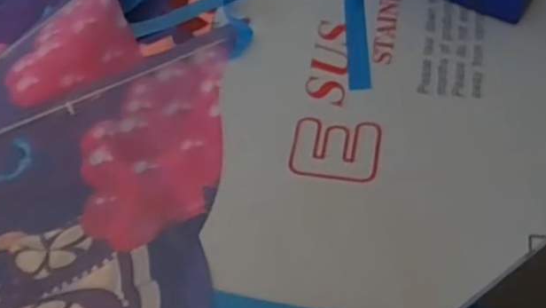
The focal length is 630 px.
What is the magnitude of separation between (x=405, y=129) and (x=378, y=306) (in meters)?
0.183

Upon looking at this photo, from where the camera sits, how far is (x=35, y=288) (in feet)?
2.104

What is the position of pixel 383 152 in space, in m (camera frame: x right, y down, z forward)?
(0.117, -0.002, 0.663)

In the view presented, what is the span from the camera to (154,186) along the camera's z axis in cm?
67.8

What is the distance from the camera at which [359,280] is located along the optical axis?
649 mm

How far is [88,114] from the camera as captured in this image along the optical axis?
0.722 meters

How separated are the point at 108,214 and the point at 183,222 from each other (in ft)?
0.262

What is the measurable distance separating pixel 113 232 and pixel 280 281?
174mm

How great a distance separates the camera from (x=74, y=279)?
64.4 centimetres

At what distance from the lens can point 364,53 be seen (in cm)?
71.7

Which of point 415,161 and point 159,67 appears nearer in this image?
point 415,161

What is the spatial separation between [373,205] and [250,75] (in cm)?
20.6

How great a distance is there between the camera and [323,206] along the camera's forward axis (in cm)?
67.0

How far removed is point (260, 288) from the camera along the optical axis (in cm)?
66.1

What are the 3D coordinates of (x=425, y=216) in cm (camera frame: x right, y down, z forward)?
(15.8, 6.4, 64.6)

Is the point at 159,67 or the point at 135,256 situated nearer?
the point at 135,256

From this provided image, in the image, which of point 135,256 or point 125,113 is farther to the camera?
point 125,113

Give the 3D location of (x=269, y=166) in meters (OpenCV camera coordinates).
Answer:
(-0.002, 0.013, 0.675)

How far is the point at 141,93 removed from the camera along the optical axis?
0.732 meters

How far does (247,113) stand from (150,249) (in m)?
0.175

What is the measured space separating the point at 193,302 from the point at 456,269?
0.833 ft
